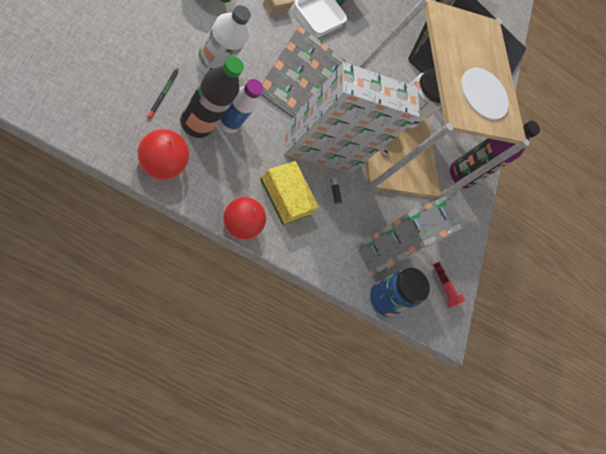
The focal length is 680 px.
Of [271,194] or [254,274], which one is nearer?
[271,194]

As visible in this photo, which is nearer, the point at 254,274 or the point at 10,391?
the point at 10,391

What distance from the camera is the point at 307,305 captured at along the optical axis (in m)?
2.15

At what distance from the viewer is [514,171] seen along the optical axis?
2835 millimetres

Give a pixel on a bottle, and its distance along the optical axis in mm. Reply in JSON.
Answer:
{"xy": [224, 39], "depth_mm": 1155}

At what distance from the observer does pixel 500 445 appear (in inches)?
90.47

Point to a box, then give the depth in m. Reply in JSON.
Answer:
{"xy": [410, 235], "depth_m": 1.130}

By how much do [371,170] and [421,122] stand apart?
0.17 m

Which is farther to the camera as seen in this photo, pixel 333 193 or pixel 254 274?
pixel 254 274

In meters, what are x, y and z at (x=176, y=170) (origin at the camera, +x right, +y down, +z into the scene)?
(-0.202, -0.090, 1.084)

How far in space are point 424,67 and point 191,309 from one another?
3.170ft

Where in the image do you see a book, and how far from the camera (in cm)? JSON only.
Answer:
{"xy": [299, 72], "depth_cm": 133.2}

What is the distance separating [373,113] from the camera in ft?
3.69

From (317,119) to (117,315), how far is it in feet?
3.28

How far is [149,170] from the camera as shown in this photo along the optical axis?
1.08m

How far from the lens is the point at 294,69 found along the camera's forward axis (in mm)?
1328

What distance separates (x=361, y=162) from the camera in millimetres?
1275

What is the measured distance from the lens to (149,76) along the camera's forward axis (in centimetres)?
118.8

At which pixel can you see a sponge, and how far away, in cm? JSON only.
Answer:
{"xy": [289, 192], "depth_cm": 118.5}

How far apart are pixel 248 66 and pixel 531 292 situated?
5.757 feet

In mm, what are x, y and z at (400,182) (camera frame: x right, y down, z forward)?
(194, -90, 1350)
